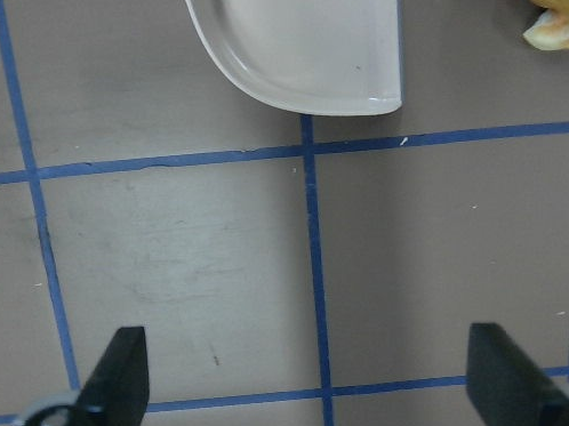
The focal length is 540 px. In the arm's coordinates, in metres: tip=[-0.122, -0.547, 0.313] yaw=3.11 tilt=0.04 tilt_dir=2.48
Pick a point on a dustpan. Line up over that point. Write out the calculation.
Dustpan: pixel (294, 6)
Where the gripper would land: (279, 162)
Offset right in the image ≈ 0.014 m
Offset up in the image ≈ 0.128 m
Image right, in the arm's axes = (cos(yaw), sin(yaw)) = (cos(3.11), sin(3.11)) = (-1.000, 0.032)
Image up, in the arm's axes = (-sin(yaw), cos(yaw)) = (-0.032, -1.000)
Move = offset right × image right + offset up × image up = 0.014 × (-1.000, 0.032) + 0.128 × (-0.032, -1.000) = (-0.018, -0.128) m
Goal = tip + move = (-0.122, -0.547) + (-0.018, -0.128) = (-0.140, -0.675) m
Length of the move = √((-0.018)² + (-0.128)²) = 0.129 m
Lined up already (within 0.02 m)? 0.129 ≥ 0.02, so no
